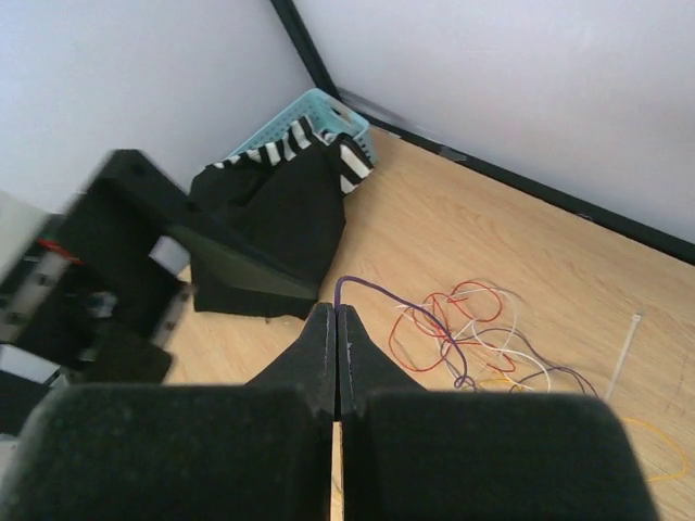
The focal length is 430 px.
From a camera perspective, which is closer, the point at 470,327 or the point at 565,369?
the point at 565,369

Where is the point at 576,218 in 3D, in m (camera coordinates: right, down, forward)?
(0.337, -0.053, 0.570)

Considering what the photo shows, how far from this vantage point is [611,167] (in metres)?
0.515

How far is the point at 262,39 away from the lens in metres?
0.791

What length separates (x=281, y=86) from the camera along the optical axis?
2.831ft

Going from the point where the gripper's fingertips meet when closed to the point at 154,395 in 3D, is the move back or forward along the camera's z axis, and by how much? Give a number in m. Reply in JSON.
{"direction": "back", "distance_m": 0.117}

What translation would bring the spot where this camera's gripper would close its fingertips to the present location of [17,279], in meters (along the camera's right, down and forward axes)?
(-0.137, -0.007, 0.043)

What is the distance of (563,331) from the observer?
1.654ft

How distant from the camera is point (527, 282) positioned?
1.818 feet

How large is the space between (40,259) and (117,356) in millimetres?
62

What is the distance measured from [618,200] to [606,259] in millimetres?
91

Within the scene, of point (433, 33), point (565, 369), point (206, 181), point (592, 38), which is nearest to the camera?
point (592, 38)

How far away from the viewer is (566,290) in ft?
1.730

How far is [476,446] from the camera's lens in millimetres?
28

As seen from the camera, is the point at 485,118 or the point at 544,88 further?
the point at 485,118

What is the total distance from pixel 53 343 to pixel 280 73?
30.02 inches

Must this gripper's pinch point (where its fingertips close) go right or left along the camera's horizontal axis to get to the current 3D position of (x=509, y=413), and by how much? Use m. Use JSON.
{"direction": "right", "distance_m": 0.018}

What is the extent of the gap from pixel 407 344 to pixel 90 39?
2.132 ft

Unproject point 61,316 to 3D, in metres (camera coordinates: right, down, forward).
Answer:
(-0.135, 0.030, 0.211)

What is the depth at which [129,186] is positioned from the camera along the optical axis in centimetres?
21.2

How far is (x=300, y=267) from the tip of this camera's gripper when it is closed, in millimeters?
534

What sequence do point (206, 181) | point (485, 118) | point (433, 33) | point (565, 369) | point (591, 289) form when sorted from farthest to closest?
1. point (206, 181)
2. point (485, 118)
3. point (433, 33)
4. point (591, 289)
5. point (565, 369)

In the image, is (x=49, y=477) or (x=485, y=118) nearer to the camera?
(x=49, y=477)

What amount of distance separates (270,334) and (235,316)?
8.9cm

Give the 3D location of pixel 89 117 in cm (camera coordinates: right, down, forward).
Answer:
(-39.7, -22.7, 69.4)

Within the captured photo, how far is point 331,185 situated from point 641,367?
49.3cm

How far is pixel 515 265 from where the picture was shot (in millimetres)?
574
